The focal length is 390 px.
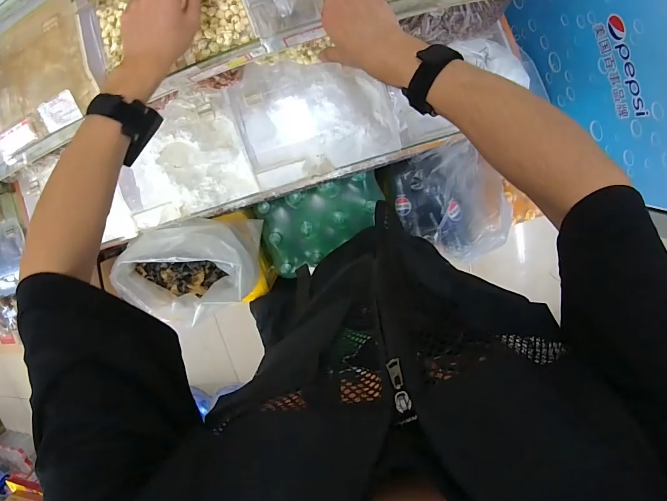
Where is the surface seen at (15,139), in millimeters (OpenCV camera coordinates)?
(-485, -161, 422)

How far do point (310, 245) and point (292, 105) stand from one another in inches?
13.51

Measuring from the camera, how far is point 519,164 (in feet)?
0.86

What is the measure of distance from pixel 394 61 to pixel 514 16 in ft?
2.95

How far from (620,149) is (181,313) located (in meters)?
1.07

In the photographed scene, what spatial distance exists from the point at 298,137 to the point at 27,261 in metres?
0.57

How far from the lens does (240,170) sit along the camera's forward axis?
75.0cm

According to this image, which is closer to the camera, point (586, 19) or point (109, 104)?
point (109, 104)

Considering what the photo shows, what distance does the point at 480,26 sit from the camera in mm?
589

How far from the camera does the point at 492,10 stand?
1.894 feet

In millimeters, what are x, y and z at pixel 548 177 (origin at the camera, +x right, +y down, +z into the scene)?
(161, -48, 248)

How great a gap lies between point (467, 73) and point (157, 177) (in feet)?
2.17

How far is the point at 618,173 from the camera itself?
221 millimetres

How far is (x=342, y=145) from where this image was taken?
0.74m

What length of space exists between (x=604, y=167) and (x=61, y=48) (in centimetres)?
69.9

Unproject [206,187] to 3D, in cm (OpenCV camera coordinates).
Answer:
(-25.7, -12.6, 74.7)

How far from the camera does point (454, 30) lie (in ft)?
1.96

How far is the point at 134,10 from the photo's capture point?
0.998 ft

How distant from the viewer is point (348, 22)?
344 mm
